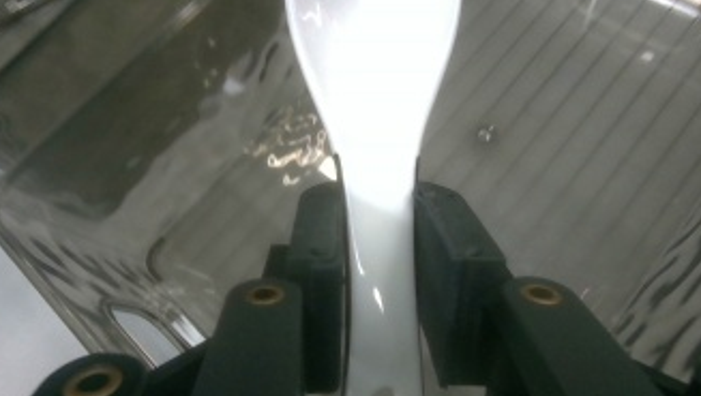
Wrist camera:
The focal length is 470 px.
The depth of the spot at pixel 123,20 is 0.145m.
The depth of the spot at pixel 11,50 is 0.228m.
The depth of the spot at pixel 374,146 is 0.092m.
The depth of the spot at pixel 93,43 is 0.141m.
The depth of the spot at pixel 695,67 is 0.188m.
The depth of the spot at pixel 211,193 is 0.191m.
